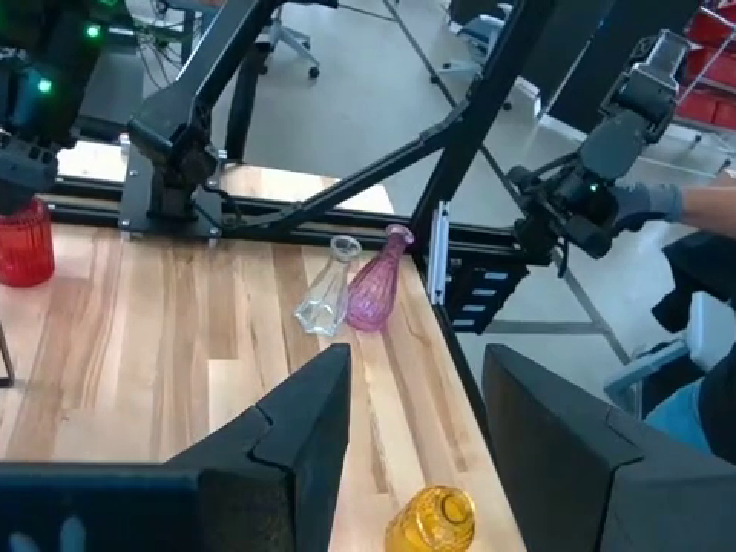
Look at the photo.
Range to the spot at (575, 59)? Round it.
Answer: Approximately 3.6 m
Is the spot at (569, 327) more than 1 m from where the picture was taken?
Answer: Yep
So is the spot at (160, 52) further from the camera than 3.6 m, would you say?
Answer: Nope
Estimate the distance between the camera and the spot at (2, 236). Round it.
Answer: Approximately 0.5 m
Depth estimate for the spot at (270, 111), please. Round it.
Answer: Approximately 2.8 m
If you measured from the camera, would the spot at (531, 410) or the spot at (200, 505) be closer?
Answer: The spot at (200, 505)
